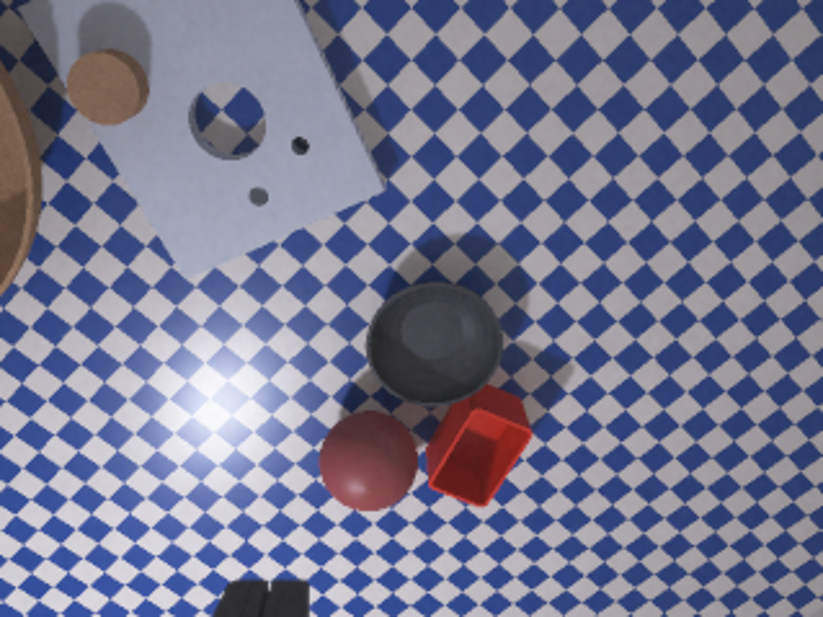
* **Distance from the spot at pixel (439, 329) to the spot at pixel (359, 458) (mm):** 100mm
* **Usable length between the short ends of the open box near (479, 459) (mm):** 65mm
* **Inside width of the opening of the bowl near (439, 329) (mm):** 83mm
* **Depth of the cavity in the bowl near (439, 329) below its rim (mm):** 24mm
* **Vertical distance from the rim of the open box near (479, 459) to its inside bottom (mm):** 39mm
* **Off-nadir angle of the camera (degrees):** 24 degrees
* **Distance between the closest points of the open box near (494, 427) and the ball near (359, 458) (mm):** 9mm
